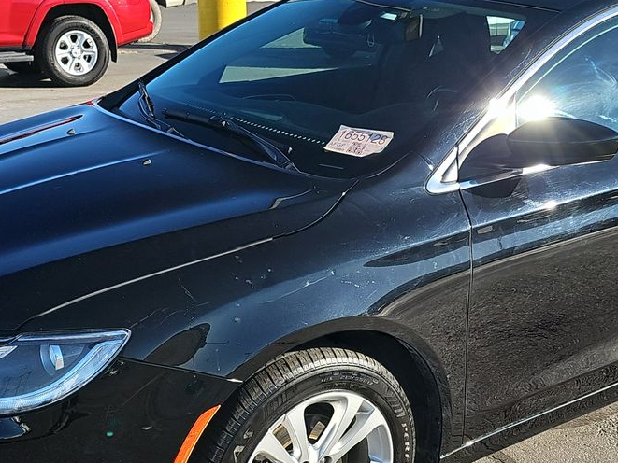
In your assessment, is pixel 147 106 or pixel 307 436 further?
pixel 147 106

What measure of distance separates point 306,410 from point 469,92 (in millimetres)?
1132

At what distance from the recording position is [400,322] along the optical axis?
2752 millimetres

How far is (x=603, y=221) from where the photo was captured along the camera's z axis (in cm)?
321

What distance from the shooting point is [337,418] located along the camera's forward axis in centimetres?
274

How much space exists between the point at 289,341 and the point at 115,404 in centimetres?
46

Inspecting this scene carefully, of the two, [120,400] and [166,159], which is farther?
[166,159]

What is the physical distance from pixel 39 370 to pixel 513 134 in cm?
153

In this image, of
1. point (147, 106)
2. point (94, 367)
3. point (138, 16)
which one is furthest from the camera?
point (138, 16)

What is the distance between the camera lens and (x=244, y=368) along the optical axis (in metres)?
2.48

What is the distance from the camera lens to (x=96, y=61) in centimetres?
1217

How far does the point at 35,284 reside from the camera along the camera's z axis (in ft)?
8.24

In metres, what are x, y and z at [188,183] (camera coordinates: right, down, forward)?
(-0.36, -0.14, 3.01)

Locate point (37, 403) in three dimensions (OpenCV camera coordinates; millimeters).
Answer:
(-628, 401, 2342)

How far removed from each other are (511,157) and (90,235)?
48.8 inches

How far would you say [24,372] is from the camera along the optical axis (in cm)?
237

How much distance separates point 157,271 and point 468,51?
4.61 ft

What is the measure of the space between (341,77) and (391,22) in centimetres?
32

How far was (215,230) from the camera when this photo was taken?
269cm

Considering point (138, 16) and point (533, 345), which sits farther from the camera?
point (138, 16)

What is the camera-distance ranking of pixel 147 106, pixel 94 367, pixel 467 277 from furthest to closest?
1. pixel 147 106
2. pixel 467 277
3. pixel 94 367

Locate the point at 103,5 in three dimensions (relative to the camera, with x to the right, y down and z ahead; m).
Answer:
(-2.39, -2.63, 11.92)

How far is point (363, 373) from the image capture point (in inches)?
106
